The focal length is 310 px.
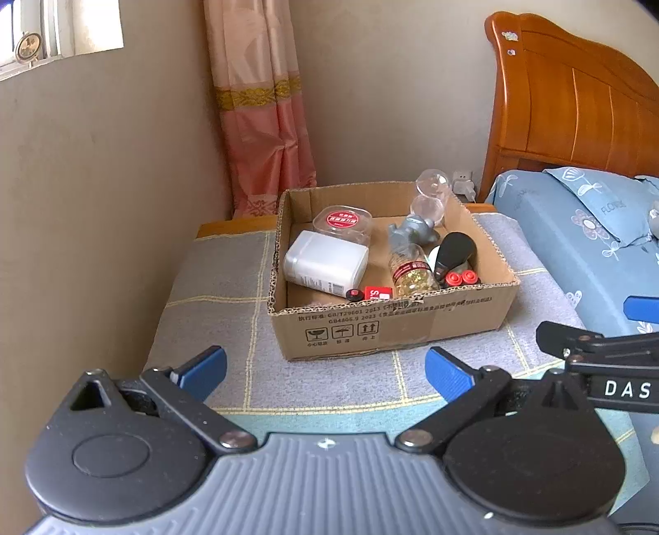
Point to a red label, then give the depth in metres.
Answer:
[343,224], 0.393 metres

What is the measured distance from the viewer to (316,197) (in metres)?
0.449

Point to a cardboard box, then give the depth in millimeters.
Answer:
(391, 325), 281 millimeters

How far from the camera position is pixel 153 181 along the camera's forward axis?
0.445 metres

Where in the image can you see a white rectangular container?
(325, 264)

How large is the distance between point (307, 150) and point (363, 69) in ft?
1.229

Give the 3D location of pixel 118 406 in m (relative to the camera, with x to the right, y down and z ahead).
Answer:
(-0.056, 0.035, 0.063)

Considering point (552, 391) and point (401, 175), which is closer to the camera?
point (552, 391)

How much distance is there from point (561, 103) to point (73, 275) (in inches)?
54.71

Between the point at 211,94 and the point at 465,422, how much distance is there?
33.69 inches

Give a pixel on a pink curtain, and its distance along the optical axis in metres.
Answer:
(264, 124), 0.697 metres

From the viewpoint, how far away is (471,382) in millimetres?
93

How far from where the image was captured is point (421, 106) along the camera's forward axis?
955 mm

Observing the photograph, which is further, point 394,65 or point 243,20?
point 394,65

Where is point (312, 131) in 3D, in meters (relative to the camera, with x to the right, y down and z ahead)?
(-0.048, -0.523, 1.015)

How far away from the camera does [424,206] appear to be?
394 mm

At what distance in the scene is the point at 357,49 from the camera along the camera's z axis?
32.23 inches

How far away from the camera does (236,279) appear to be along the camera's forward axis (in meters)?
0.402

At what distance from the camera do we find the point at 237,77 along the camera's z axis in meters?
0.596

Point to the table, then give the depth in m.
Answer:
[214,288], 0.391 m

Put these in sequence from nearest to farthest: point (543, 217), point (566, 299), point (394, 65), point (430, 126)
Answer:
point (566, 299) < point (543, 217) < point (394, 65) < point (430, 126)

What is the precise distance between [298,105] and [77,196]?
67.9 cm
